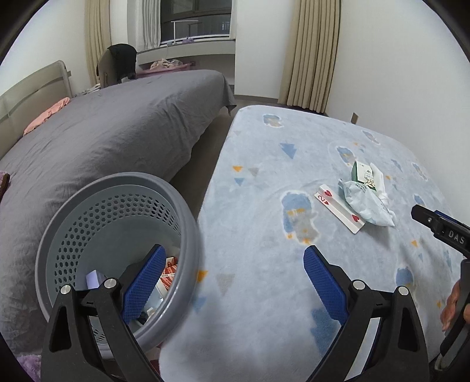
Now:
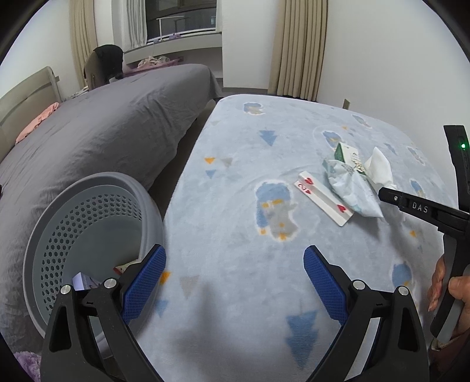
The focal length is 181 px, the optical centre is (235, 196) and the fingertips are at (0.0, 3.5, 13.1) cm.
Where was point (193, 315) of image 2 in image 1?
[229, 310]
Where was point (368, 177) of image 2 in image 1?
[377, 193]
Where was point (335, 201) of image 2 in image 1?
[350, 212]
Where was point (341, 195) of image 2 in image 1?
[357, 211]
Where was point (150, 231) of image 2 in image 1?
[188, 232]
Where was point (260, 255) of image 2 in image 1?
[288, 256]
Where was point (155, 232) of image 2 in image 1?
[193, 233]
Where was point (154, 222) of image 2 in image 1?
[190, 224]
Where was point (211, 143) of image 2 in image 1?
[237, 152]
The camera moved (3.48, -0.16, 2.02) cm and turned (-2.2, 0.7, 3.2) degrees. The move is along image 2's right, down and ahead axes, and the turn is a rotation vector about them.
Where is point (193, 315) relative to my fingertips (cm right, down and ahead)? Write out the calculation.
Match in image 1: (229, 310)
Lens distortion: too large to triangulate
Estimated depth: about 12.7 cm
Right of the camera: about -3.6 cm
Down from the camera: about 10.1 cm
Offset = (right, down, depth) - fingertips = (-3.6, 10.1, 12.7) - (0.0, 3.5, 13.1) = (-3.6, 6.6, -0.4) cm
Between the fingers? no
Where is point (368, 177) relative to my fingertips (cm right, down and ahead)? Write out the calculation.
Match in image 1: (377, 193)
Lens distortion: too large to triangulate
Estimated depth: about 21.0 cm
Right of the camera: about 19.4 cm
Down from the camera: about -2.8 cm
Offset = (right, down, depth) - fingertips = (19.4, -2.8, 21.0) - (0.0, 3.5, 13.1) = (19.4, -6.3, 7.9) cm
Between the fingers? no
